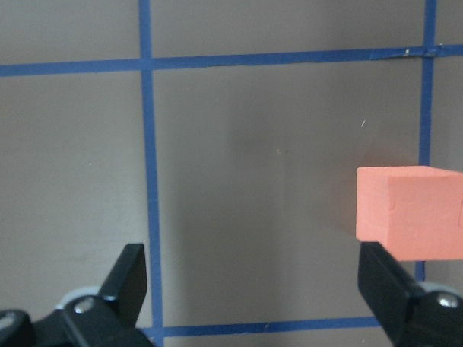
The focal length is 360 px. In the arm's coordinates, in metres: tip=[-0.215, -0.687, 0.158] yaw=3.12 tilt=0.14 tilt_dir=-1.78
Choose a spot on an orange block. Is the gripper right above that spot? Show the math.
Orange block: at (410, 206)
Spot straight below the gripper: (238, 196)
Offset right in the picture ≈ 0.123 m
Offset up in the picture ≈ 0.001 m
Picture right, in the arm's axes = (cos(yaw), sin(yaw)) = (cos(3.12), sin(3.12)) = (-1.000, 0.022)
Picture up, in the arm's axes = (-sin(yaw), cos(yaw)) = (-0.022, -1.000)
Move = offset right · picture right + offset up · picture up = 0.123 · (-1.000, 0.022) + 0.001 · (-0.022, -1.000) = (-0.123, 0.002) m
New position = tip + move = (-0.215, -0.687) + (-0.123, 0.002) = (-0.338, -0.685) m
Length of the move = √((-0.123)² + 0.002²) = 0.123 m
Lined up (within 0.02 m)? 0.123 ≥ 0.02, so no
